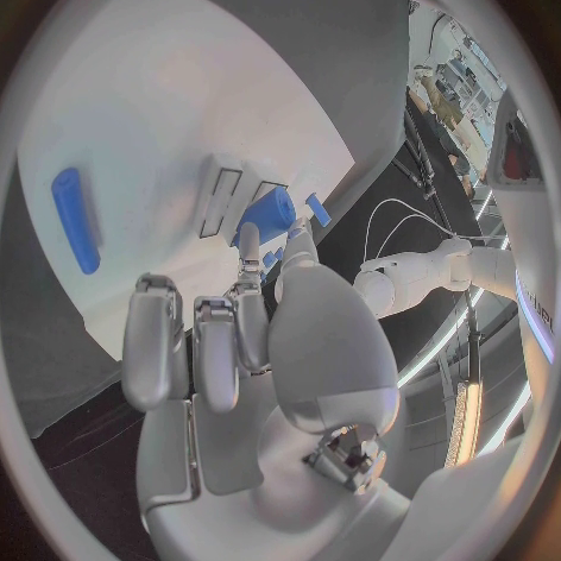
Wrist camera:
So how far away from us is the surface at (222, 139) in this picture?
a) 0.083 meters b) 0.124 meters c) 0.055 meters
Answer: a
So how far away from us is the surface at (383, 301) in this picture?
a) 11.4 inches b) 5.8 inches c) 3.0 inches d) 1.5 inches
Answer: a
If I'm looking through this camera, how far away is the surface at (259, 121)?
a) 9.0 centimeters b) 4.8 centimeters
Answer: a
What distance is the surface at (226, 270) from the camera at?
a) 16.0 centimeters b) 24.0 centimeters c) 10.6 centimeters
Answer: b
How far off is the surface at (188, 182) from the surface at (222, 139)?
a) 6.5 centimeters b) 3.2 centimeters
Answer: b
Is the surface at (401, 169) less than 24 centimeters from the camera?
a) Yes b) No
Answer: b
